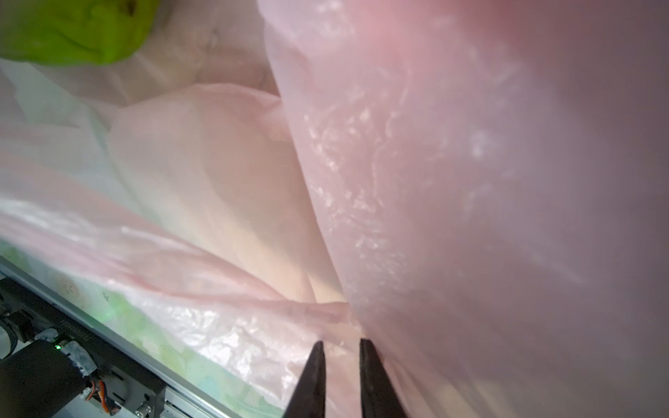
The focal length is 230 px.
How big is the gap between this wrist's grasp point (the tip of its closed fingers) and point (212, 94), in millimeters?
115

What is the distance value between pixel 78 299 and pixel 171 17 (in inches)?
9.87

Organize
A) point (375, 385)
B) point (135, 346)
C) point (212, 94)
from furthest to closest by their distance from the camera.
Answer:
point (135, 346)
point (212, 94)
point (375, 385)

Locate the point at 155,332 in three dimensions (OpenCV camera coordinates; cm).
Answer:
(-15.4, 8.8, 19.5)

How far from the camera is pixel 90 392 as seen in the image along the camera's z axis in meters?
0.23

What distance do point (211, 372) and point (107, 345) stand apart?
11.8cm

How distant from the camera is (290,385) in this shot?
146 millimetres

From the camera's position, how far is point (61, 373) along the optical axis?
0.21 meters

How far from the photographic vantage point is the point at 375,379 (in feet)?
0.24

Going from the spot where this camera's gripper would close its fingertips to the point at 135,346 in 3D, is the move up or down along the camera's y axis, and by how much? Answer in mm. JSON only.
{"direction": "down", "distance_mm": 59}

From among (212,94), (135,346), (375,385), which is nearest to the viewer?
(375,385)

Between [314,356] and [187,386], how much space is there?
0.685 feet

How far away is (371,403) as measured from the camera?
0.07 meters

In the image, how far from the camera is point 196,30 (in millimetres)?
96

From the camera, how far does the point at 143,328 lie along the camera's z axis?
0.20 m

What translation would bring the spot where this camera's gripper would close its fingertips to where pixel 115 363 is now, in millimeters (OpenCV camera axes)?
(-208, 75, 124)

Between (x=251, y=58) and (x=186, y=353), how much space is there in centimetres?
21.2

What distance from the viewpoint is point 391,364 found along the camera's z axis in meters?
0.11

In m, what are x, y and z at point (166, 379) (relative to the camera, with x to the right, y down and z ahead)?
(-0.163, 0.140, 0.219)

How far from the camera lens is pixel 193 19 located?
0.310ft

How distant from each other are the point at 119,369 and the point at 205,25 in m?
0.28

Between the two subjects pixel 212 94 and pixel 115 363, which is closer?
pixel 212 94

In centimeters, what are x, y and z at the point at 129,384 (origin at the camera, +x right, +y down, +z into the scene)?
(-20.0, 14.6, 22.1)

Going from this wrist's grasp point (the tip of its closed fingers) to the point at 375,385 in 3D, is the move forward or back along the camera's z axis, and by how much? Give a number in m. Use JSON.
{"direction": "back", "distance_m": 0.024}

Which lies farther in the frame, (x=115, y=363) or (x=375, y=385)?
(x=115, y=363)

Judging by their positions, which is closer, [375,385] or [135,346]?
[375,385]

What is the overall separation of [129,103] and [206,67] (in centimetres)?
4.9
